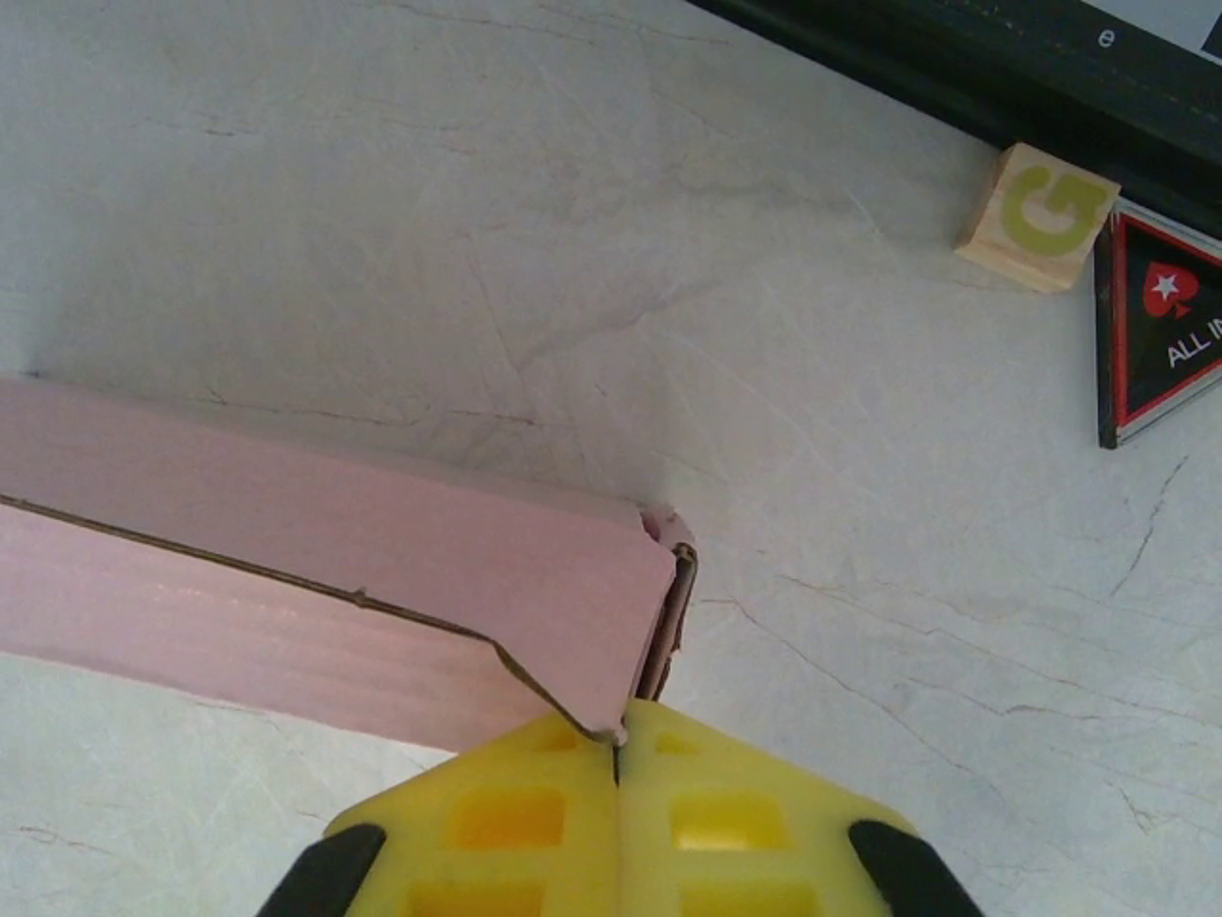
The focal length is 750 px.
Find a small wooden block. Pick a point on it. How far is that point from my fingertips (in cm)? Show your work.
Where the fingertips would meet: at (614, 744), depth ≈ 9.3 cm
Small wooden block: at (1041, 214), depth ≈ 19.8 cm
Ahead = object depth − fingertip depth = 19.8 − 9.3 = 10.5 cm
Right of the fingertips ≈ 11.5 cm
Down from the fingertips ≈ -10.1 cm
Distance = √(ahead² + right² + down²) = √(10.5² + 11.5² + (-10.1)²) = 18.6 cm
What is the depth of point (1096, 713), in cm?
22.7
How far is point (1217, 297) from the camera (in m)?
0.204
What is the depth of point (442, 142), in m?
0.219
